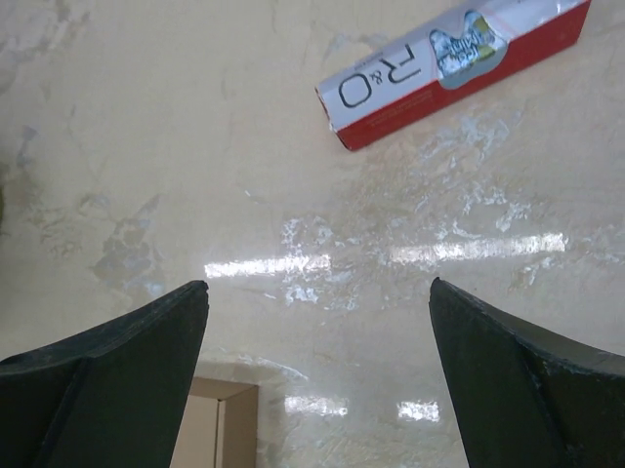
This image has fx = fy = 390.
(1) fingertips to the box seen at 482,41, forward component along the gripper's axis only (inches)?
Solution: Approximately 7.5 in.
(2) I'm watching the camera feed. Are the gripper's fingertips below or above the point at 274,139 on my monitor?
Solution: Below.
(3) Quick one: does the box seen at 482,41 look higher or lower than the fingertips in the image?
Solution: Higher.
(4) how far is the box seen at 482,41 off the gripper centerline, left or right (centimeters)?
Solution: Right: 11.3 cm.
